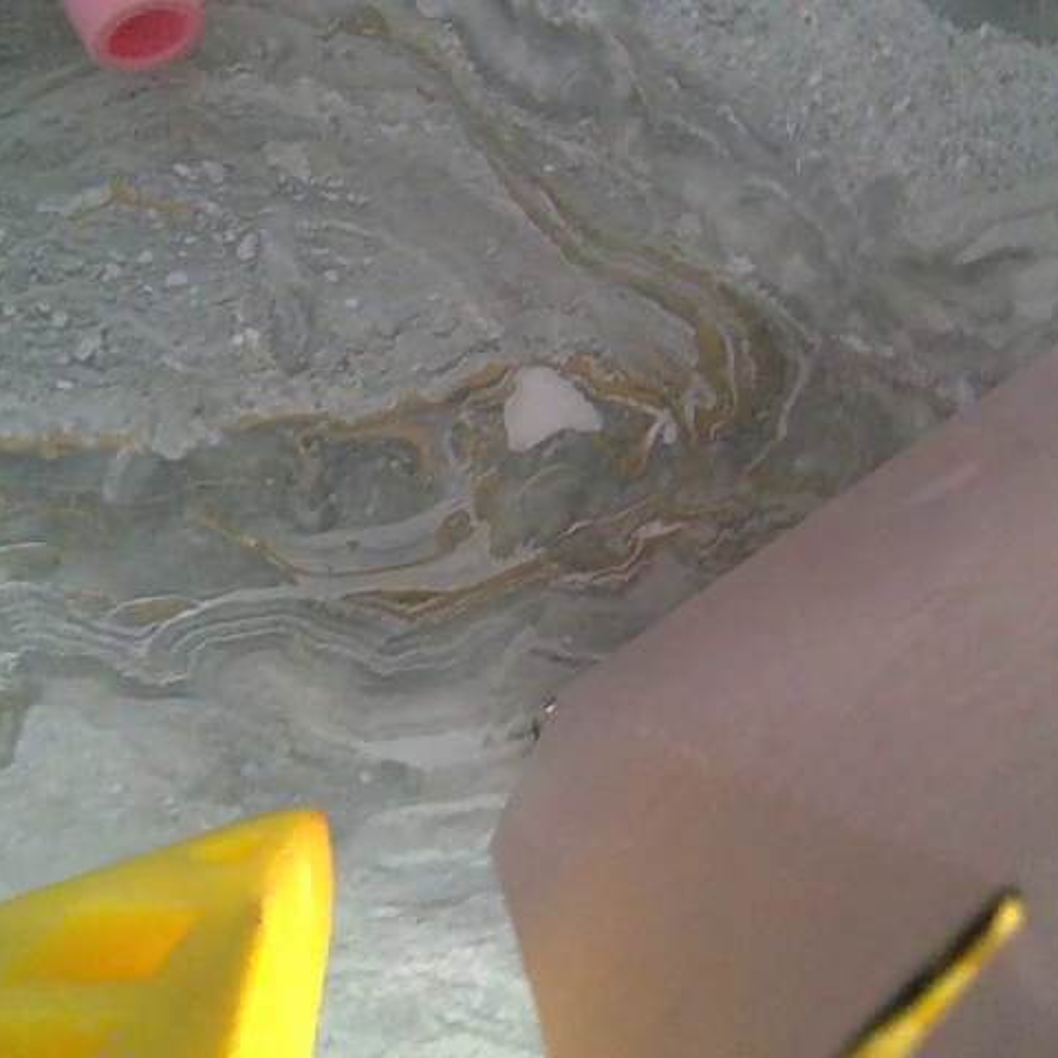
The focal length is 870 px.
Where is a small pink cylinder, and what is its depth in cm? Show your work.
Position in the image: (131, 34)
Edge pixels: (80, 35), (199, 35)
Size in pixels = 199 - 80 = 119 px
Actual size: about 2.2 cm
Depth = focal length * actual size / size in pixels = 870 * 2.2 / 119 = 16.1 cm
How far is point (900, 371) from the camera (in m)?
0.207
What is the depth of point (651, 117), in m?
0.196
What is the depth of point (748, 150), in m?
0.200
